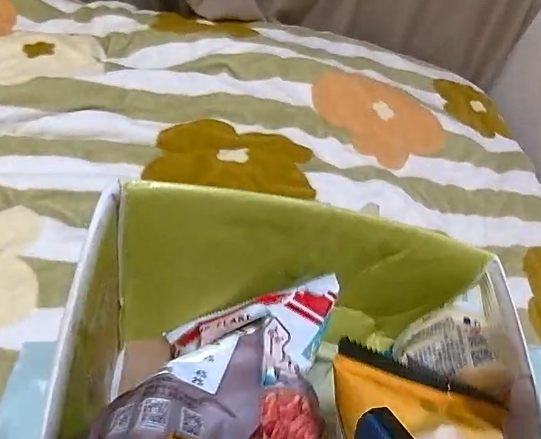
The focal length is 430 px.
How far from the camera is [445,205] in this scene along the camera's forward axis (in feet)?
2.588

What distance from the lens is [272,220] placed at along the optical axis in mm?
242

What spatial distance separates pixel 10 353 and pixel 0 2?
85.5 centimetres

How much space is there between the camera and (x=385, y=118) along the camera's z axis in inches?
33.74

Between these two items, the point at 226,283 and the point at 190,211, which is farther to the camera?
the point at 226,283

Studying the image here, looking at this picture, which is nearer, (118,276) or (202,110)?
(118,276)

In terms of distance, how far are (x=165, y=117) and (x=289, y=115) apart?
0.230m

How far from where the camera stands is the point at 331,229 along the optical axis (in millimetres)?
252

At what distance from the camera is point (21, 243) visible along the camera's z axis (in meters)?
0.511

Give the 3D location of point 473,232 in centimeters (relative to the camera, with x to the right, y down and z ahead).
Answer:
(39.0, 1.2, 76.4)

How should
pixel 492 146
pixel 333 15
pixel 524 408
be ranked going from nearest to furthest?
pixel 524 408 → pixel 492 146 → pixel 333 15

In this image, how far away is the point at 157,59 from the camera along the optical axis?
0.829m

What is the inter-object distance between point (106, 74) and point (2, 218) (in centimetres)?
35.7

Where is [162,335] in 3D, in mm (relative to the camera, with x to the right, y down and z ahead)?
(-73, 79, 281)

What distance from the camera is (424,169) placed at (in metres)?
0.830

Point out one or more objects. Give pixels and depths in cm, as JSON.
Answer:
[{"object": "orange-yellow pouch", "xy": [407, 391], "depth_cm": 15.2}]

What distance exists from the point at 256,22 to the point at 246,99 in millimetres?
401

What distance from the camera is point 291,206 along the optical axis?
23.9 cm
